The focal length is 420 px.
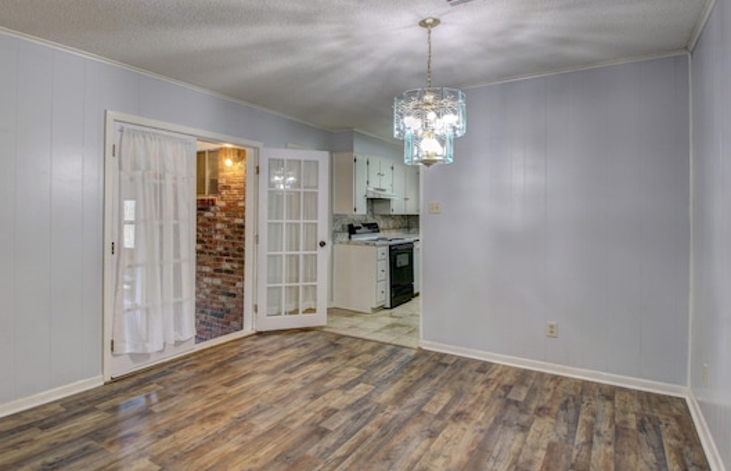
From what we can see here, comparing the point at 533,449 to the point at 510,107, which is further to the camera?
the point at 510,107

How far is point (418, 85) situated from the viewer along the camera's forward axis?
3856 millimetres

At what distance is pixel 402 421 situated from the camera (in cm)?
274

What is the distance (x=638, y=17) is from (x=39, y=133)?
3880mm

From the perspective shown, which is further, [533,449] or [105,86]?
[105,86]

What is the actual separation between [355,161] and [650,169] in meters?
3.41

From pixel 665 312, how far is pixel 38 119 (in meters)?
4.62

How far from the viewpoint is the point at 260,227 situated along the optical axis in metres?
4.51

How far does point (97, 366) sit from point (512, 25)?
12.4ft

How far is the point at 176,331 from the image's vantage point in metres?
3.69

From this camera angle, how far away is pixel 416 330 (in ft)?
15.9

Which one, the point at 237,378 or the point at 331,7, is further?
the point at 237,378

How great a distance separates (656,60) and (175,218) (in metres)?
4.00

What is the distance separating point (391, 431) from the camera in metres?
2.62

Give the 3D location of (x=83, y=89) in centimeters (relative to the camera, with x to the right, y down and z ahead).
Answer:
(-208, -108, 293)

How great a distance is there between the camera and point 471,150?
3.91 meters

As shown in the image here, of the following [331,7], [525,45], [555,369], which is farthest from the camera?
[555,369]

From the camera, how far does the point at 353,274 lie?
18.9 ft

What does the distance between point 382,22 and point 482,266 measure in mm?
2274

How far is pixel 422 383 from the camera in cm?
337

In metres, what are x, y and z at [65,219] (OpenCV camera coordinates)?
(-2.14, -0.11, 2.87)

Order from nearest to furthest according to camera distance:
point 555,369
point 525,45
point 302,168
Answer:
1. point 525,45
2. point 555,369
3. point 302,168

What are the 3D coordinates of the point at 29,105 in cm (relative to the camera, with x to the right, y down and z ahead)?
(-225, -87, 264)
